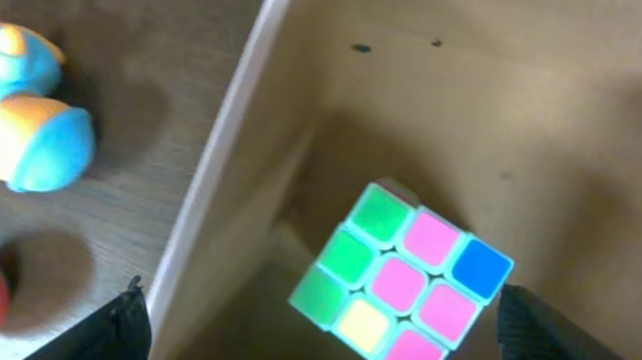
In this image, the depth of the colourful puzzle cube at <405, 277> is roughly 0.162 metres.
For the colourful puzzle cube at <405, 277>, the width is 0.055 metres.
From the viewpoint of this photo, the container is 0.221 metres away.
